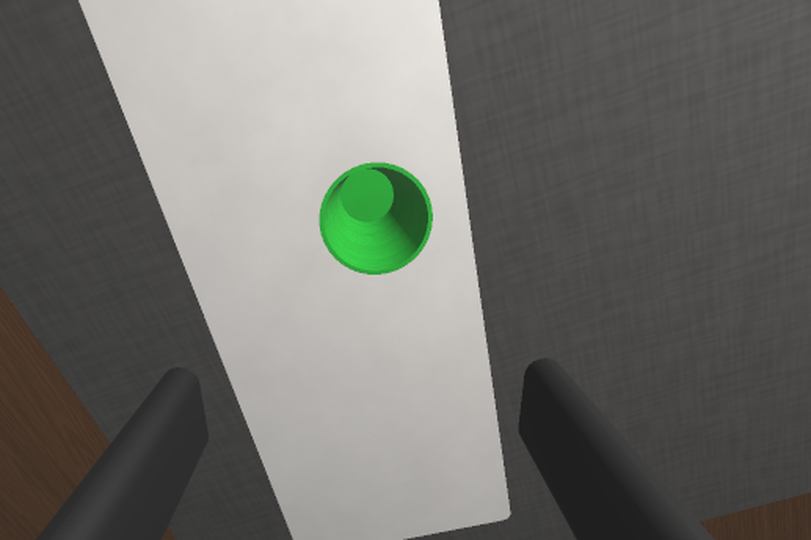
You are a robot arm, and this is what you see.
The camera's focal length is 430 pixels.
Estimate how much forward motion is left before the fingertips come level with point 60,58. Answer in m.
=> 0.286
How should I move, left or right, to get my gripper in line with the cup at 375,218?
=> right
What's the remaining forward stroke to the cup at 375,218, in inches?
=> 11.5
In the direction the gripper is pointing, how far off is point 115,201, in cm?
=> 28.9
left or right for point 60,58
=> left
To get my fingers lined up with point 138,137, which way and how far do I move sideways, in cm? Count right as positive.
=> -18.1
